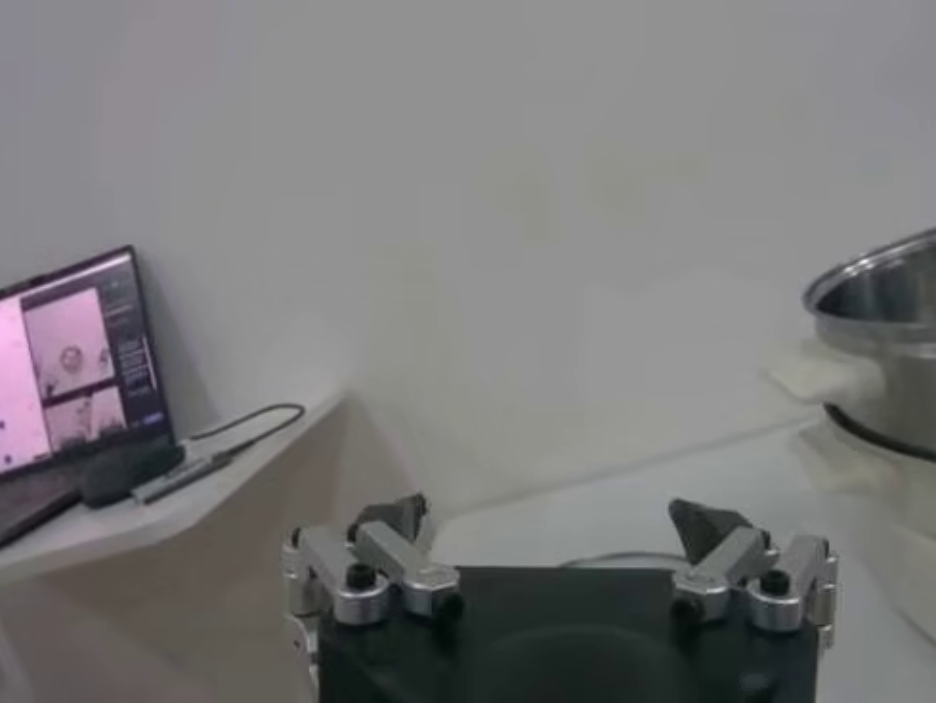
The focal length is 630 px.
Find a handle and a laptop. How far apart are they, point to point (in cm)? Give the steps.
Handle: at (826, 377), depth ≈ 35.5 cm
Laptop: at (37, 386), depth ≈ 85.1 cm
Gap in the image plane ≈ 83.5 cm
Depth gap = 85.1 − 35.5 = 49.6 cm
Distance = √(gap in the image plane² + depth gap²) = √(83.5² + 49.6²) = 97.1 cm
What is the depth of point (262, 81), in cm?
78.5
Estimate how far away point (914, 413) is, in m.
0.329
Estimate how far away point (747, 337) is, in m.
0.748
